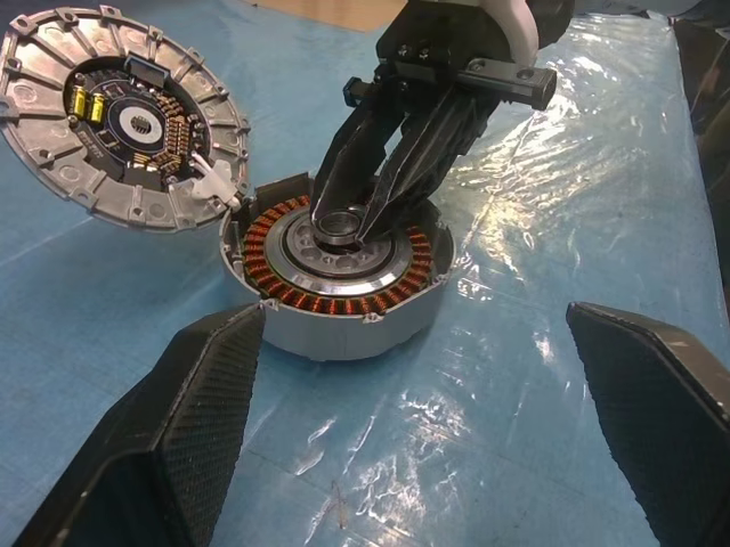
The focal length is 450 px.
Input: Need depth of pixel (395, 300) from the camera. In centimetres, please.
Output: 16.3 cm
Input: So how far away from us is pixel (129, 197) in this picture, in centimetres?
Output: 15.5 cm
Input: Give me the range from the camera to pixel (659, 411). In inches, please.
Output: 2.7 in
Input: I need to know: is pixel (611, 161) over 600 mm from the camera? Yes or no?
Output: no
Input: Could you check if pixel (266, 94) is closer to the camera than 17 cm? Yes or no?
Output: no
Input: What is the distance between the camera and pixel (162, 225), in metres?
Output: 0.160 m
